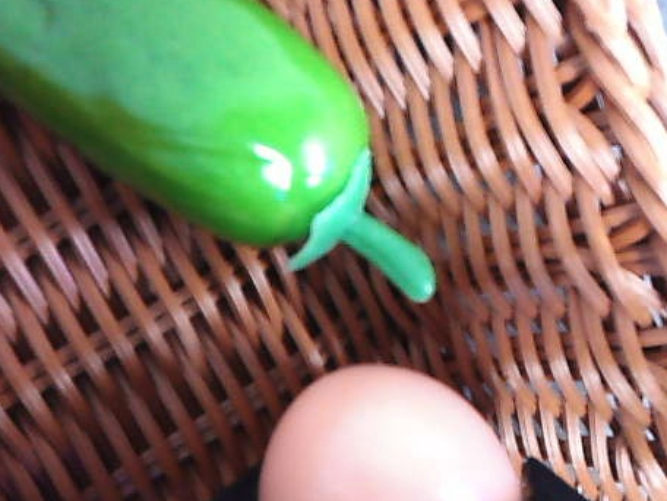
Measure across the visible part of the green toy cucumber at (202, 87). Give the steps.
Physical size ≈ 3.0 cm
Endpoints: (142, 190), (255, 0)
Size in the image = √((255 - 142)² + (190 - 0)²) = 221 px
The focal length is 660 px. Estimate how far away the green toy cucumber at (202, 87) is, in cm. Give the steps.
Depth = focal length · physical size / size in the image = 660 · 3.0 / 221 = 9.0 cm
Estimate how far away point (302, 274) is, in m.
0.13
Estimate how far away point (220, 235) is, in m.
0.10
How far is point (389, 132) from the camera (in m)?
0.12
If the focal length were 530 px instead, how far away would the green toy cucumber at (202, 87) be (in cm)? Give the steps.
Depth = focal length · physical size / size in the image = 530 · 3.0 / 221 = 7.2 cm
